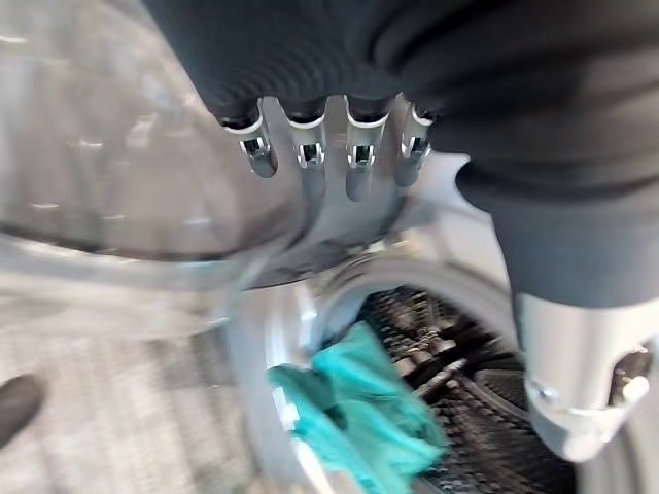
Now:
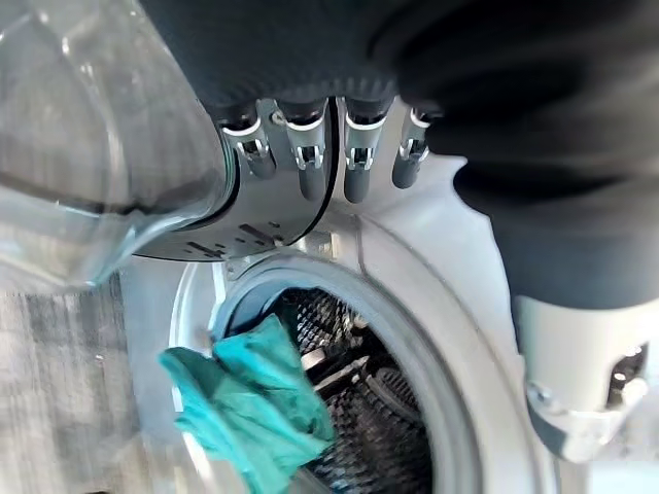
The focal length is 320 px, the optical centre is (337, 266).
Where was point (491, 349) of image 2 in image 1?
hidden
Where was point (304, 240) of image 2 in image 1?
[382, 242]
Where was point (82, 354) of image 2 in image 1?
[199, 385]
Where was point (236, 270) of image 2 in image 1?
[321, 284]
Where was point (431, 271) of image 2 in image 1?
hidden
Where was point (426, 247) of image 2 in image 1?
hidden
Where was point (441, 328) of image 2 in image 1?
hidden
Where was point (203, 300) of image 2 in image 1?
[295, 318]
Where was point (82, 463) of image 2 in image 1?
out of view
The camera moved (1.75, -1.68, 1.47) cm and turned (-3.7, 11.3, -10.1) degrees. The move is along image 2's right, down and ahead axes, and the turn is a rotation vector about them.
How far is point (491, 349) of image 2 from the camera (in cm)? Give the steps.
Same point in image 1: hidden, so can't triangulate
Estimated depth ≈ 20.7 cm
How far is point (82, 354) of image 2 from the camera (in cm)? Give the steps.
Same point in image 1: (199, 385)
Lens distortion: small
With the camera's turn undone = (199, 385) rotated by (3.7, -11.3, 10.1) degrees = (100, 341)
Shift in x = 100 - 82 = 18 px
Pixels from centre = 100 - 337 = -237 px
Depth = (focal length * move right - pixels from centre * move ahead) / shift = (320 * 1.75 - (-237) * 1.47) / 18 = (560 - (-348.39)) / 18 = 908.39 / 18 = 50.5 cm
